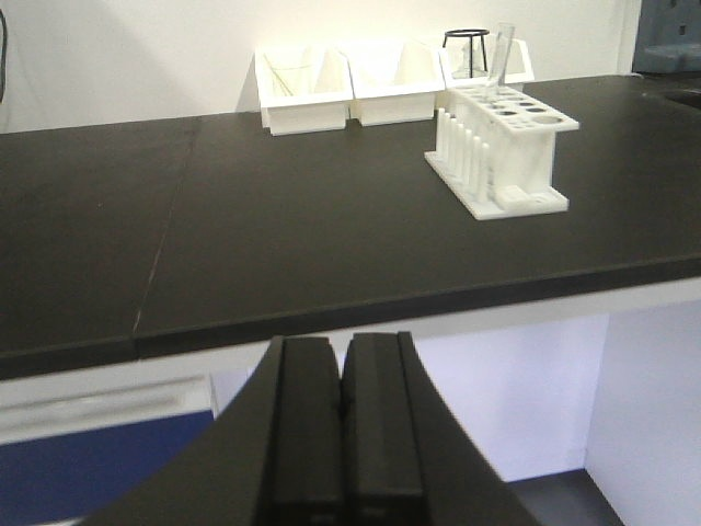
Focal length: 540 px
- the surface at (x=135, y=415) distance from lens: 0.494 m
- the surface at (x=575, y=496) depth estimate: 1.133 m
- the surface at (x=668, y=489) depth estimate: 0.901 m
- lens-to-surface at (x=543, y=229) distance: 0.554 m
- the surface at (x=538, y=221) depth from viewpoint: 0.570 m
